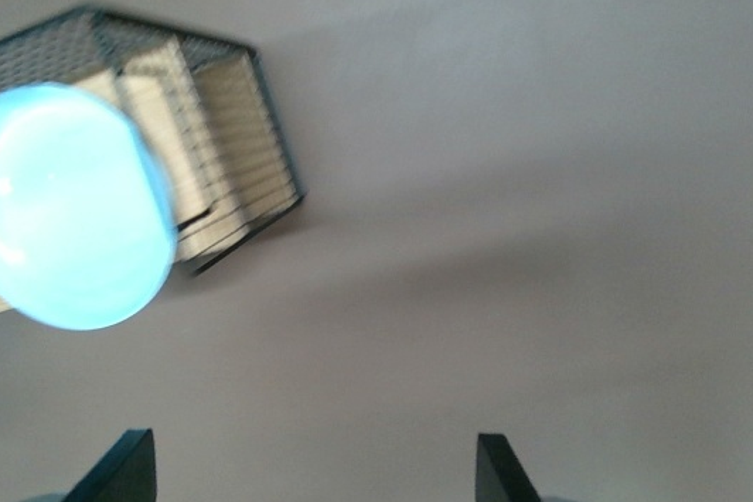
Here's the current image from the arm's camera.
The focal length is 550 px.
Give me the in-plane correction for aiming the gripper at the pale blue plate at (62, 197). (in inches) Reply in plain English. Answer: Jog 8.4 inches left and 2.7 inches up.
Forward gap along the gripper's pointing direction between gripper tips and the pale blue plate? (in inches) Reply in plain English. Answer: I'd say 10.5 inches.
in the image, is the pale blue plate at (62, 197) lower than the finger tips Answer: No.
